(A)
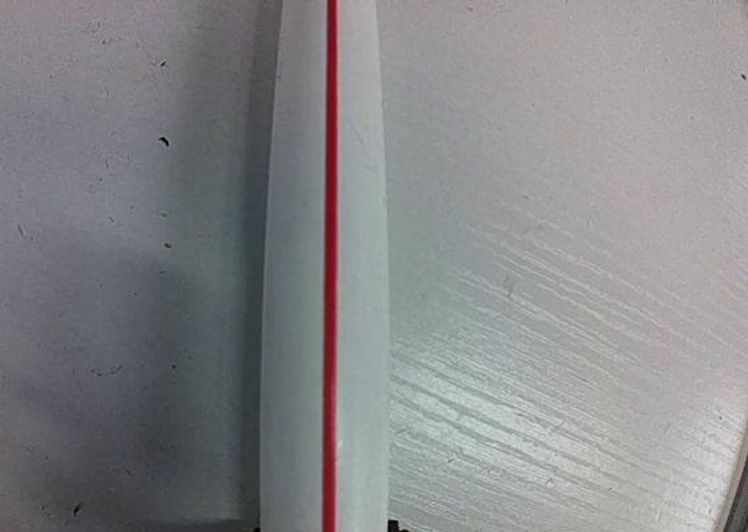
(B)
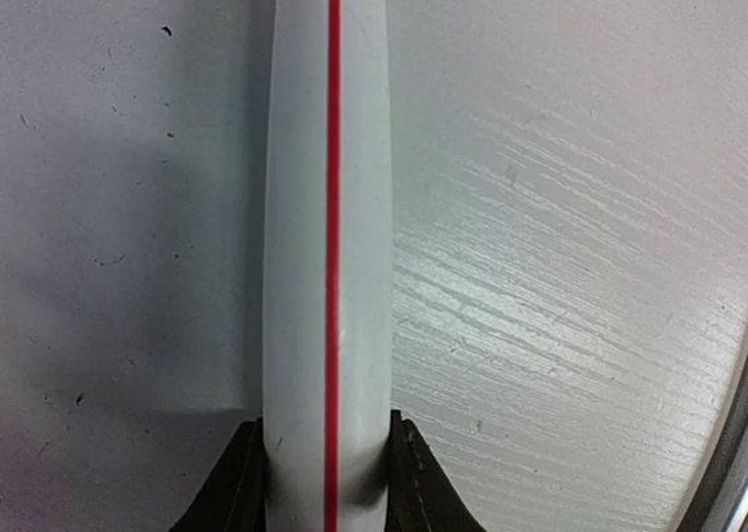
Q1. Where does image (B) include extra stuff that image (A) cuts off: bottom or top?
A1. Bottom.

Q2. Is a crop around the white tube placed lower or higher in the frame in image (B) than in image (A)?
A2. Higher.

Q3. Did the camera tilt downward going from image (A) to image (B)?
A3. Yes.

